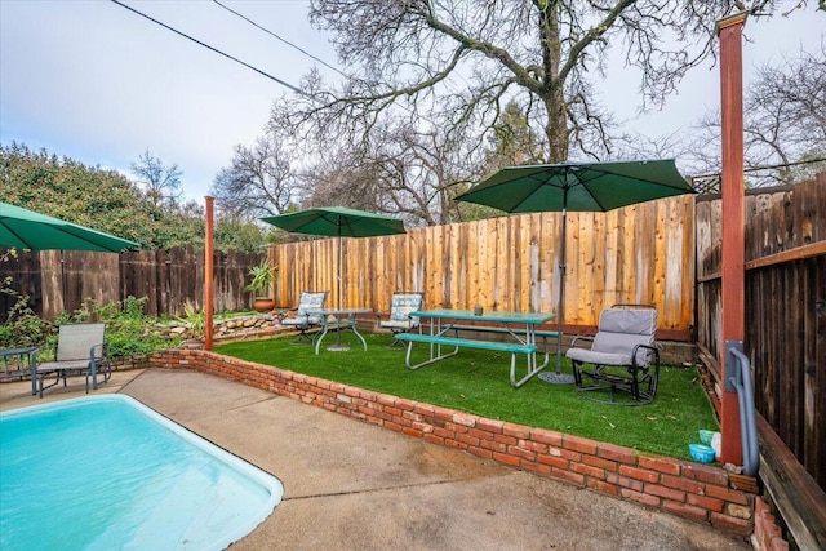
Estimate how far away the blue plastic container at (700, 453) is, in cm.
202.5
